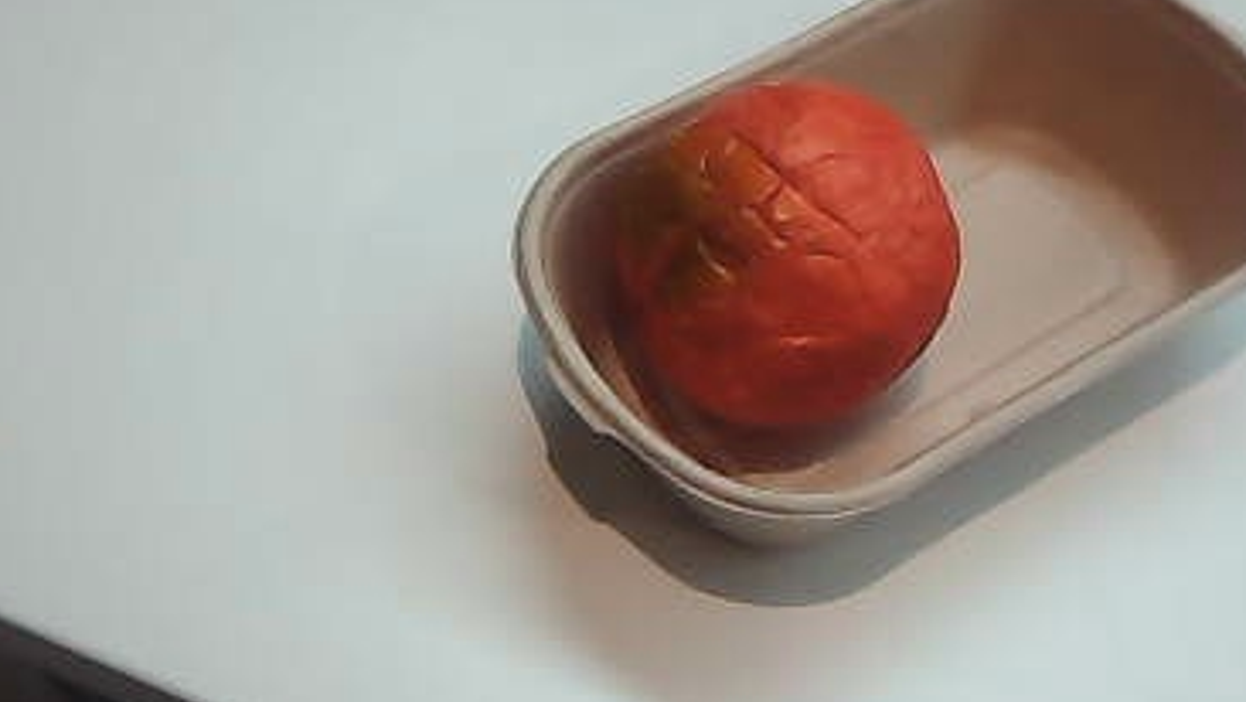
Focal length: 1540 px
Prompt: the orange @ (x=788, y=253), width
Response: 89 mm

Prompt: Length of the straight line joining the orange @ (x=788, y=253) and the lunchbox @ (x=1186, y=83)?
Response: 139 mm

Prompt: Which has the larger distance to the camera, the orange @ (x=788, y=253) or the lunchbox @ (x=1186, y=83)?
Response: the lunchbox

